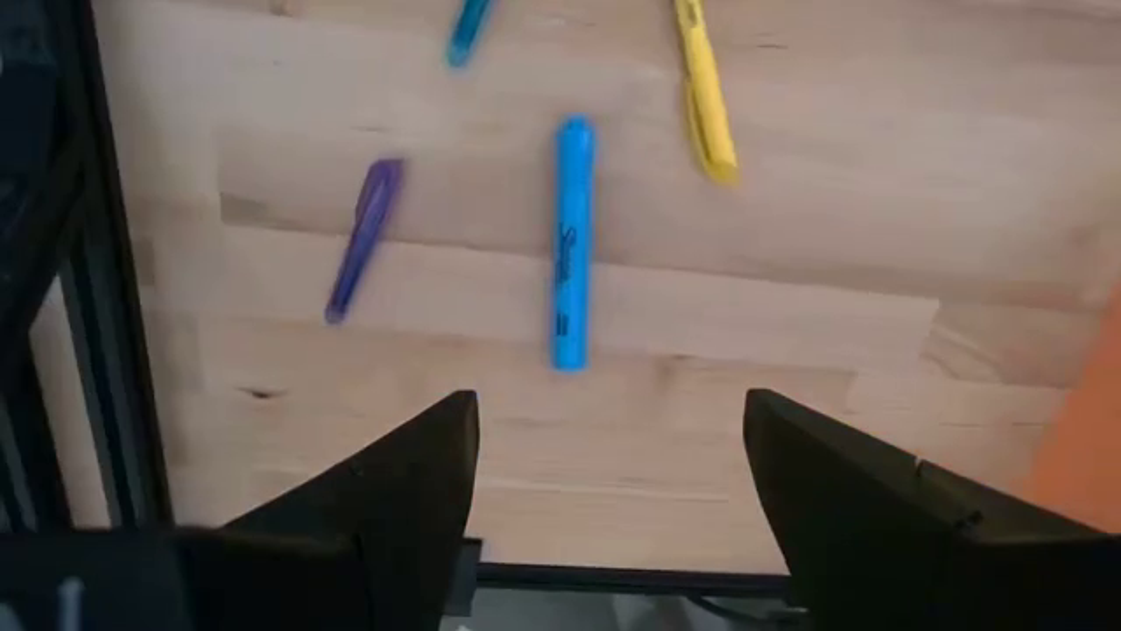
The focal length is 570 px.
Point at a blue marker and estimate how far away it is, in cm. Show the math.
Location: (573, 242)
Opposite edges: (570, 370), (575, 116)
Size in the image = sqrt((575 - 570)**2 + (370 - 116)**2) = 254 px
Real size ~ 12.1 cm
Distance from the camera = focal length * real size / size in the image = 570 * 12.1 / 254 = 27.2 cm
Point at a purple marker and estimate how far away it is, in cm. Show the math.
Location: (363, 241)
Opposite edges: (335, 323), (390, 158)
Size in the image = sqrt((390 - 335)**2 + (323 - 158)**2) = 174 px
Real size ~ 8.7 cm
Distance from the camera = focal length * real size / size in the image = 570 * 8.7 / 174 = 28.5 cm
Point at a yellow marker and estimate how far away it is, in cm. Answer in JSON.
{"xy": [701, 88], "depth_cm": 24.9}
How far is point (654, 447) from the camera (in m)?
0.33
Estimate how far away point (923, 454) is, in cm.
34.2
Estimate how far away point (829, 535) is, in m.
0.08
